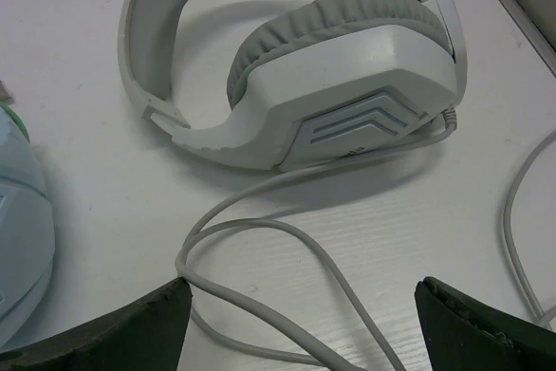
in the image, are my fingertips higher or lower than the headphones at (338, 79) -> lower
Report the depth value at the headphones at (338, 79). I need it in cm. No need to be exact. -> 16
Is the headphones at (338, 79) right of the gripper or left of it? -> right
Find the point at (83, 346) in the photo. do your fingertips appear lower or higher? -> higher
